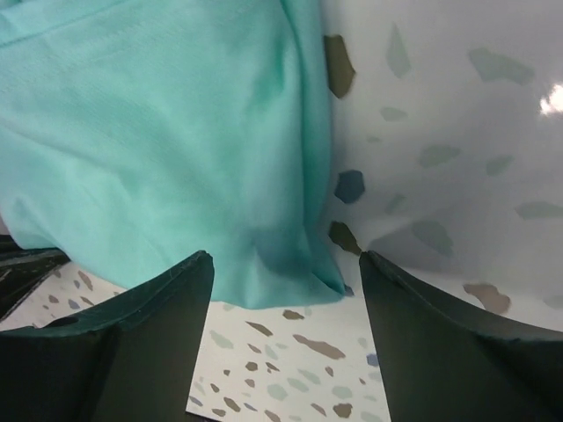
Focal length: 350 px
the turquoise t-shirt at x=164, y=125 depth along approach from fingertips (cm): 4.0
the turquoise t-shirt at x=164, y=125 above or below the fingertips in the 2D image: above
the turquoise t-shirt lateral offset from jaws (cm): left: 5.1
